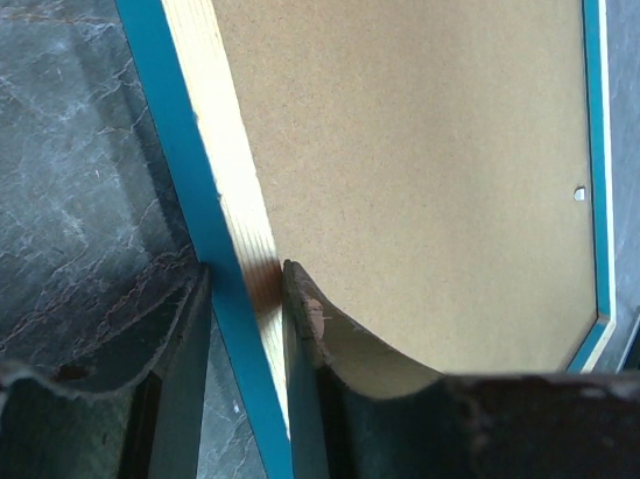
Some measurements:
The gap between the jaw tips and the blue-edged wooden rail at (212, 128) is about 1.8 in.
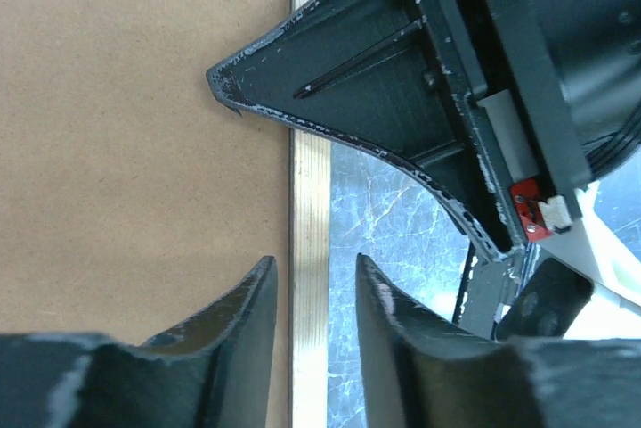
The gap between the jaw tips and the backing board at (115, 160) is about 3.6 in.
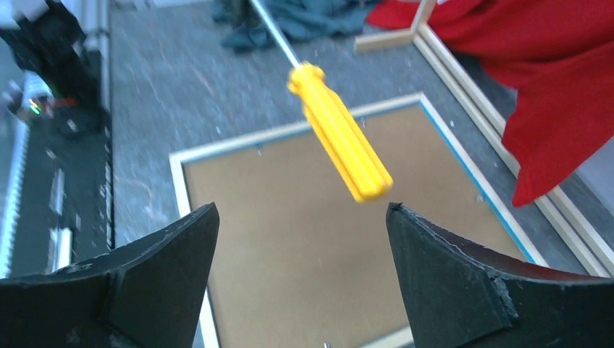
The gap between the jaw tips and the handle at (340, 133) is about 1.6 in.
